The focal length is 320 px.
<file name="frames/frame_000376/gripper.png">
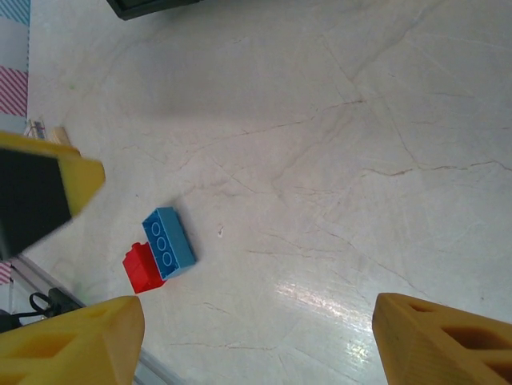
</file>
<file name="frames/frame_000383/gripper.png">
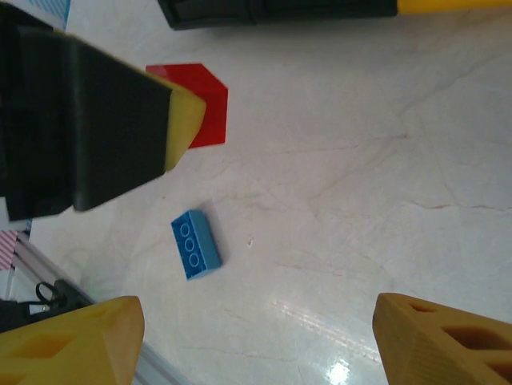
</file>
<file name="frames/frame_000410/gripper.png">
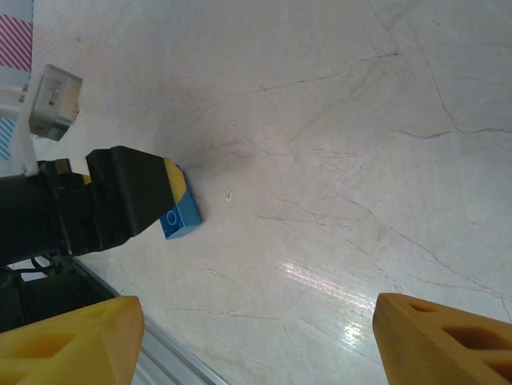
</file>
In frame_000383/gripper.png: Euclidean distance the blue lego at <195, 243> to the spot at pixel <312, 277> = 11.9 cm.
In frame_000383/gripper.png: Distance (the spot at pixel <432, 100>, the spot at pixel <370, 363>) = 19.1 cm.
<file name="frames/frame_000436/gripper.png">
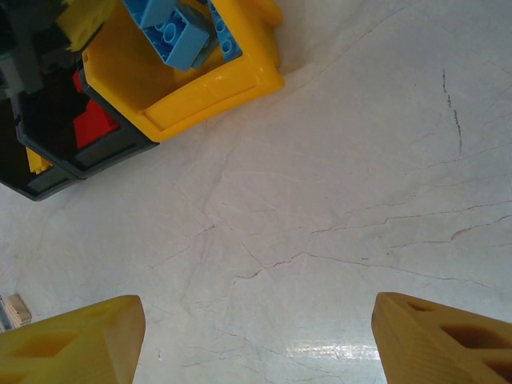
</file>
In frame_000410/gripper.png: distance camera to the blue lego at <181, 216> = 27.7 cm.
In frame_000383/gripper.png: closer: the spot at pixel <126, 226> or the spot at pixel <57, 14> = The spot at pixel <126, 226>.
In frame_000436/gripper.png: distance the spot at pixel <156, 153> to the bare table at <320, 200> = 17.0 cm.
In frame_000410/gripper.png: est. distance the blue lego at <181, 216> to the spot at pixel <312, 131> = 13.5 cm.
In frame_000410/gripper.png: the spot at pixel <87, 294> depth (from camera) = 42.5 cm.
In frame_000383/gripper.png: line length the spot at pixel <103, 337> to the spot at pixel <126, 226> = 37.5 cm.
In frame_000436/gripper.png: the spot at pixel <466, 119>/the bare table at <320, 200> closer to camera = The spot at pixel <466, 119>.
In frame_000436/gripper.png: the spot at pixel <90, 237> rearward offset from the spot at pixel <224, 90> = 17.6 cm.
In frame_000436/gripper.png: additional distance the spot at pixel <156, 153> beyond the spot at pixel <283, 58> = 8.1 cm.
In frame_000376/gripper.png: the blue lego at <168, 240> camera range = 30.2 cm.
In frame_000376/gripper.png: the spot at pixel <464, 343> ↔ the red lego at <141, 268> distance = 28.7 cm.
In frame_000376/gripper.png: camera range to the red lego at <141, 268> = 30.9 cm.
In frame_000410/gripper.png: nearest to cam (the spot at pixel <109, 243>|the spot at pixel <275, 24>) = The spot at pixel <109, 243>.
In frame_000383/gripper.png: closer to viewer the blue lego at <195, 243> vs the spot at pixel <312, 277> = The spot at pixel <312, 277>.
